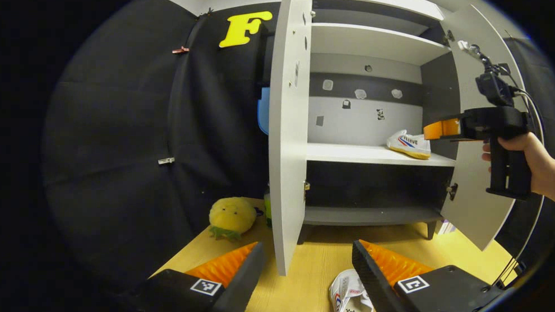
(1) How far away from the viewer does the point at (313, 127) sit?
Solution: ~70.9 centimeters.
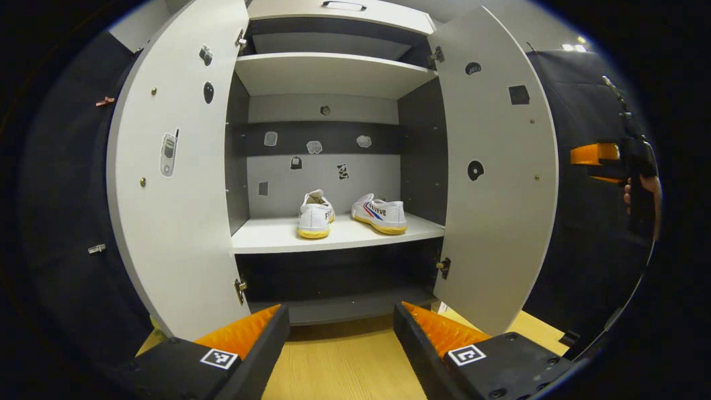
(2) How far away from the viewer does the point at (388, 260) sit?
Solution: ~67.7 centimeters.
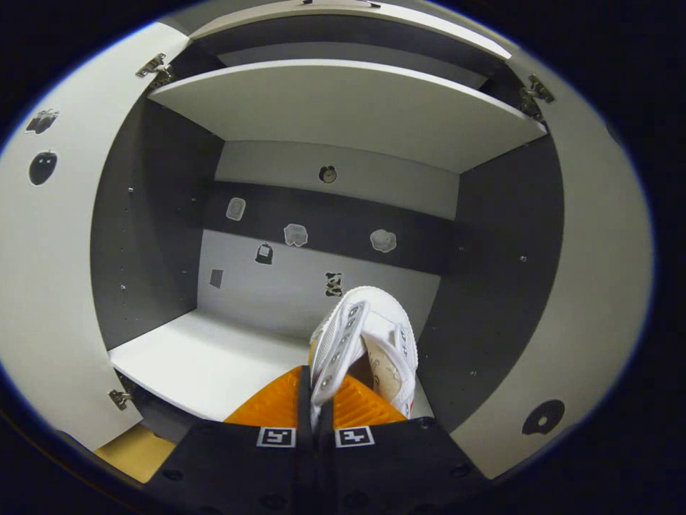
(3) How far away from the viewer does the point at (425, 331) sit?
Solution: ~40.5 centimeters.
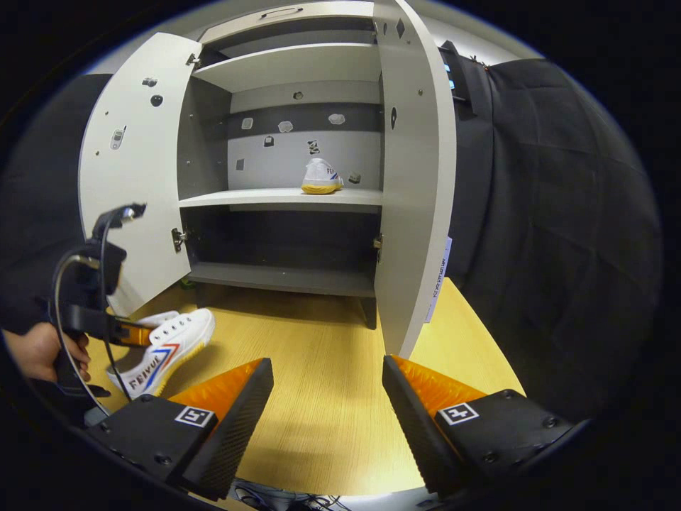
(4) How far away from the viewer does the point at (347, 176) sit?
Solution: ~64.3 centimeters.
